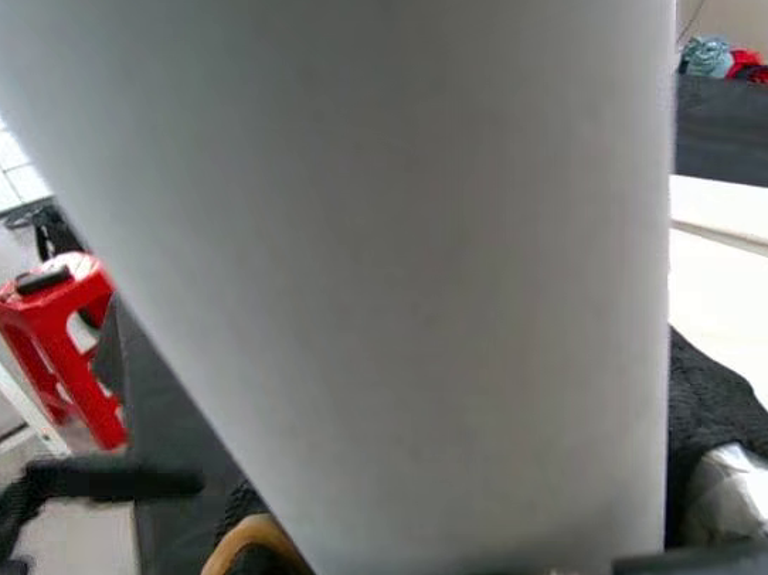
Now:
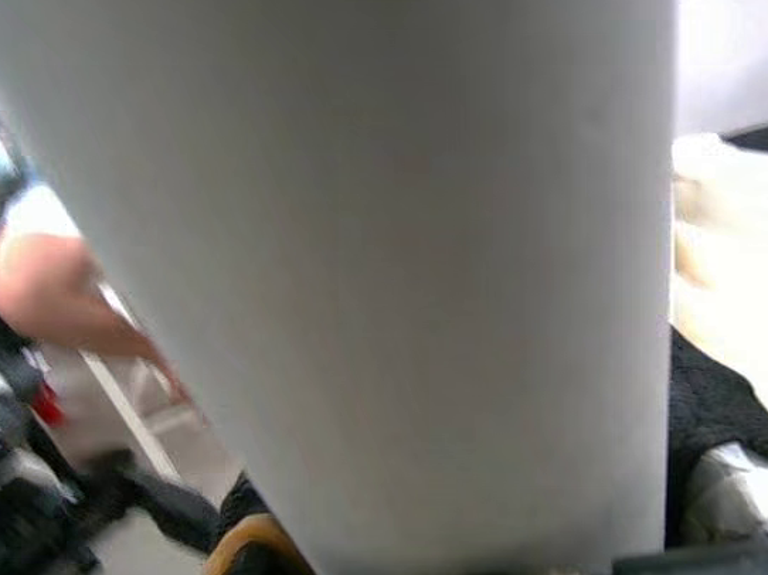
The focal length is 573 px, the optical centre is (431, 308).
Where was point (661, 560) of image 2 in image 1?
on the gripper
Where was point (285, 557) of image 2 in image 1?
on the gripper
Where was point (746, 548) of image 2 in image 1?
on the gripper
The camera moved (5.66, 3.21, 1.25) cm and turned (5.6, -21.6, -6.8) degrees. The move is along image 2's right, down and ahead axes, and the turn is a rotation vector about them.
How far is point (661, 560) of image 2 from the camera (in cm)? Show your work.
In image 1: it moves with the camera, so can't triangulate
Estimated depth ~ 6.1 cm
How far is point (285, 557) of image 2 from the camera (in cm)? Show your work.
In image 1: it moves with the camera, so can't triangulate
Estimated depth ~ 7.0 cm
